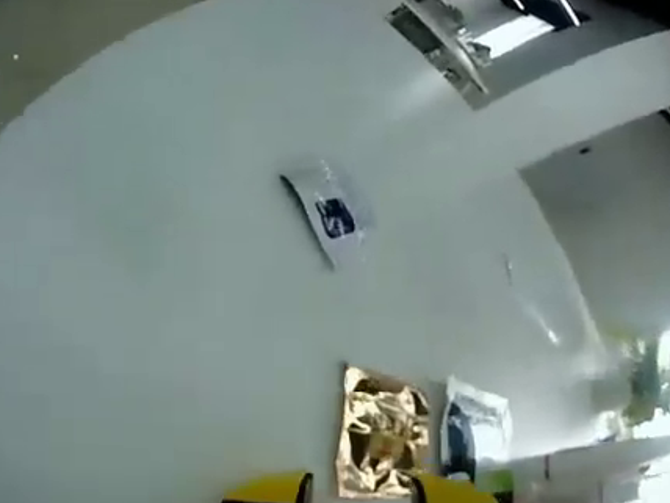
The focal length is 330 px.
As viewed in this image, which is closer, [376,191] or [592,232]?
[376,191]

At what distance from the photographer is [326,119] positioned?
0.238 meters

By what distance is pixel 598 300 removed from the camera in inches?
77.68

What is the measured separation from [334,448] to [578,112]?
111.57 inches

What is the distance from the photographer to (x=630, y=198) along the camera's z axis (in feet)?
6.637

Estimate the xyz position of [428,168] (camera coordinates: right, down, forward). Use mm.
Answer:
(94, -90, 330)

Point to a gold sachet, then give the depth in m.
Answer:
(381, 452), 0.137 m

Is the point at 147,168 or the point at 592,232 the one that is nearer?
the point at 147,168

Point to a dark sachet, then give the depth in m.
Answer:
[464, 433], 0.182 m

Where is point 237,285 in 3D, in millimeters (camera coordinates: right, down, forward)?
(-41, 13, 133)

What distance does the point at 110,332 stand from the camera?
0.092 metres

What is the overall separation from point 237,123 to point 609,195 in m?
3.223

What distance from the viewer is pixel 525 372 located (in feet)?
1.016

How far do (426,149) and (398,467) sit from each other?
0.321m

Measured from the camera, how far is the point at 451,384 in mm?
195

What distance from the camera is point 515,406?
0.856 ft

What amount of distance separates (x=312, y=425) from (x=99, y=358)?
9.0cm

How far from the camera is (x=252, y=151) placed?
0.174m

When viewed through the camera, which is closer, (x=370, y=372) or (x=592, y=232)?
(x=370, y=372)
